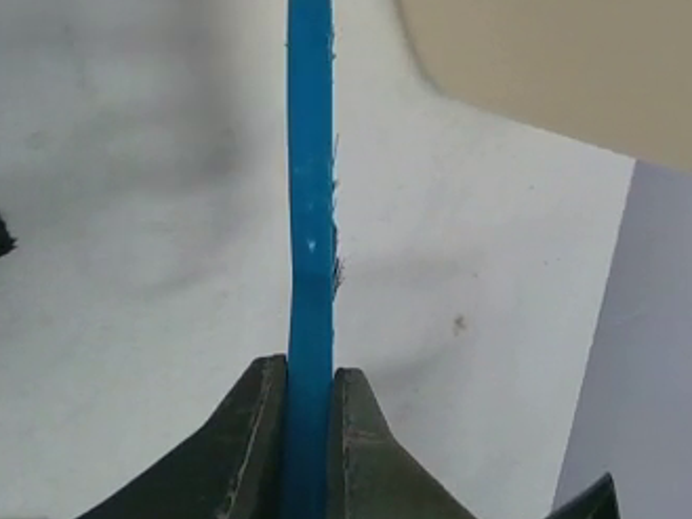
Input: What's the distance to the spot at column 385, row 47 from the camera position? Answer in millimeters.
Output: about 316 mm
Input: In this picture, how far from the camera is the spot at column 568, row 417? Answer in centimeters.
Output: about 59.2 cm
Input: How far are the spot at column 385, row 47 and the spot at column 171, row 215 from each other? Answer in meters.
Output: about 0.111 m
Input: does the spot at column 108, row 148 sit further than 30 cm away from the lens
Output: no
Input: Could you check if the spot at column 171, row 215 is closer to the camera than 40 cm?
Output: yes
